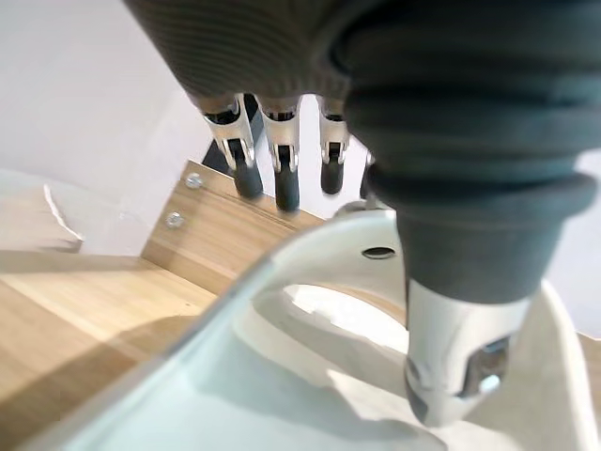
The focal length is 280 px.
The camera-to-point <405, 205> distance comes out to 58 millimeters.
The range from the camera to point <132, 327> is 96 millimeters.
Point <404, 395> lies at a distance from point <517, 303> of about 99 millimeters.
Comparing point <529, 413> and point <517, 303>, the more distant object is point <529, 413>.
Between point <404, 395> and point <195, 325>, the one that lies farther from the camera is point <404, 395>.
